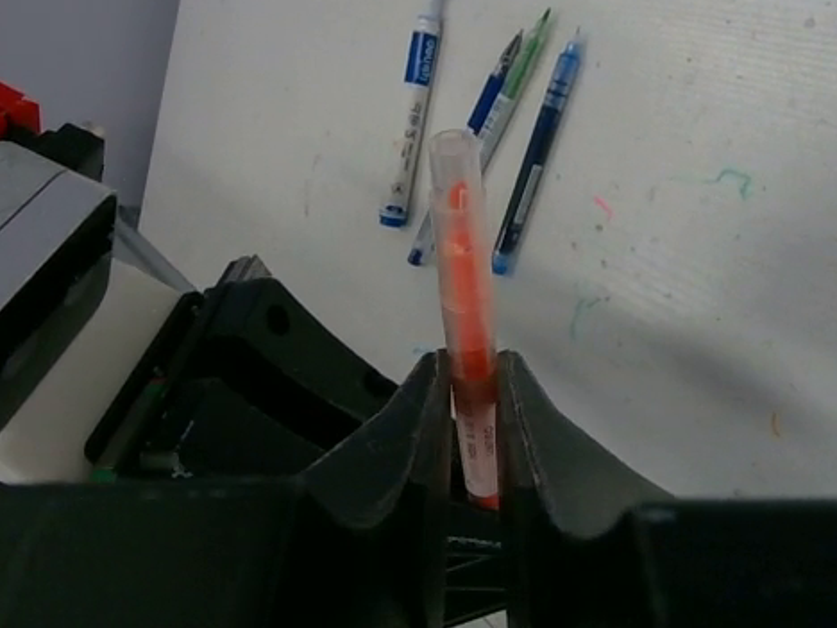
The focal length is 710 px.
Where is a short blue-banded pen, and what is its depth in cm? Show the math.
Position in the image: (569, 58)
Opposite edges: (497, 272), (579, 33)
Size in pixels = sqrt((579 - 497)^2 + (272 - 33)^2) = 253 px
Actual size: about 12.0 cm
Depth = focal length * actual size / size in pixels = 710 * 12.0 / 253 = 33.7 cm
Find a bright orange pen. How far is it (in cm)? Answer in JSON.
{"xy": [462, 219], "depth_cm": 13.0}
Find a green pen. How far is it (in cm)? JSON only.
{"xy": [523, 70], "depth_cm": 34.2}
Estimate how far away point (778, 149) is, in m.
0.263
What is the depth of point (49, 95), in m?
0.613
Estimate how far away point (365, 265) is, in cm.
43.0
